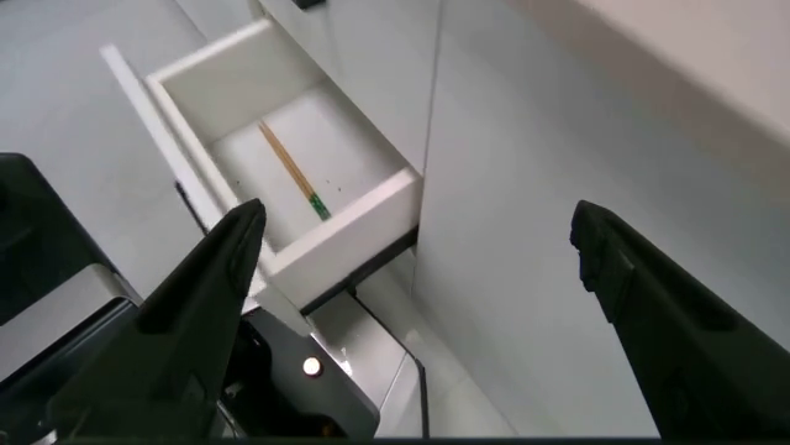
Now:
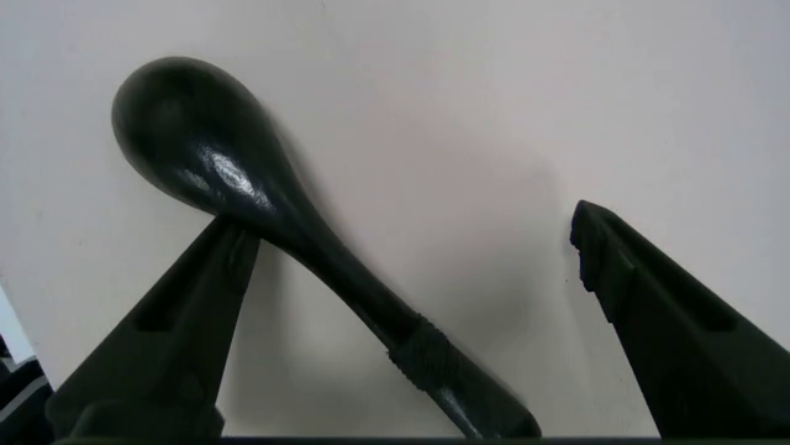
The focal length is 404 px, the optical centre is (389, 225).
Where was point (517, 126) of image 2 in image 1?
out of view
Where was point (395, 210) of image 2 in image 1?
out of view
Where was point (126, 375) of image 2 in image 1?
on the gripper
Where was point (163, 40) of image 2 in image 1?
out of view
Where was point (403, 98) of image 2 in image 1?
out of view
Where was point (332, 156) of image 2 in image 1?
out of view
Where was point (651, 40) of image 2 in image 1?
out of view
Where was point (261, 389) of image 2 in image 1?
out of view
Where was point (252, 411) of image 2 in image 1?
out of view
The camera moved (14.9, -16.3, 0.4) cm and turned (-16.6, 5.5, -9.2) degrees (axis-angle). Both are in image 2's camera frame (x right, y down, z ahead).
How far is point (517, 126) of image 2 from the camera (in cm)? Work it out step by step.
In image 1: out of view, so can't triangulate
Estimated depth ~ 13.6 cm
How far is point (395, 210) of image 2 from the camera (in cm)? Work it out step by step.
In image 1: out of view, so can't triangulate
Estimated depth ~ 12.6 cm
